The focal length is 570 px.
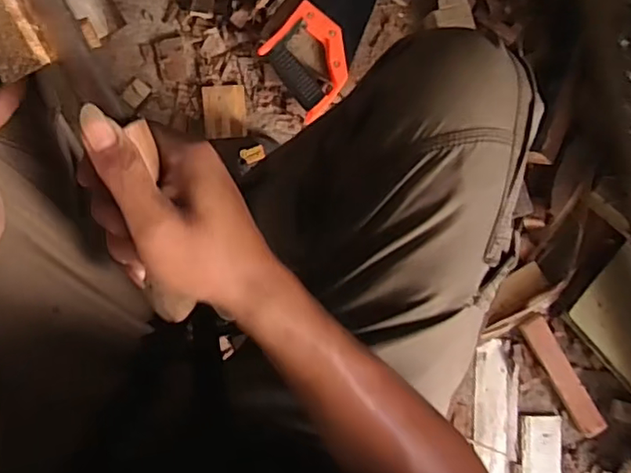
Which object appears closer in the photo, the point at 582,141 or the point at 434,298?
the point at 434,298

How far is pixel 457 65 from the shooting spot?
390 mm

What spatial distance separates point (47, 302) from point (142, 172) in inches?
5.82

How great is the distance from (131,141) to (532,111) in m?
0.295

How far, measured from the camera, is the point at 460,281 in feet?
1.383

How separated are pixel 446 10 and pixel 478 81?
467 millimetres

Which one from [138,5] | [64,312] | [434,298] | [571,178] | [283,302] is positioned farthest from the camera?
[571,178]

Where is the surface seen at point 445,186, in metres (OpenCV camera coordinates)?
(0.088, -0.035, 0.402)

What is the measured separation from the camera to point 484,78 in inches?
15.38

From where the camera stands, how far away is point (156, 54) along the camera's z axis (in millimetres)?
781

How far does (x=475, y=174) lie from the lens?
1.327 feet

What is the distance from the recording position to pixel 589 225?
0.873 meters

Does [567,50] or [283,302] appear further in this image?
[567,50]

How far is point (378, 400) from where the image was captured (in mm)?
361

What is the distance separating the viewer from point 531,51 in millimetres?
879

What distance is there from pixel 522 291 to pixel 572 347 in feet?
0.415

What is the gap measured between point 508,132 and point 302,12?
1.495 ft

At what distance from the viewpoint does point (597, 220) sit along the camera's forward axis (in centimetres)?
87.9

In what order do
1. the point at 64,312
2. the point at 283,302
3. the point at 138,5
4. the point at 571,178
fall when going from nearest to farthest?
1. the point at 283,302
2. the point at 64,312
3. the point at 138,5
4. the point at 571,178

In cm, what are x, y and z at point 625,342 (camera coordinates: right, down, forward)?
(46.4, 15.8, 91.3)

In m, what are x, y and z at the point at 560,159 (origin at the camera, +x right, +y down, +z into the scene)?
(0.346, -0.111, 0.841)

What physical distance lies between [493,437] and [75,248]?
721 mm

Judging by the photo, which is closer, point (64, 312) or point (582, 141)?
point (64, 312)
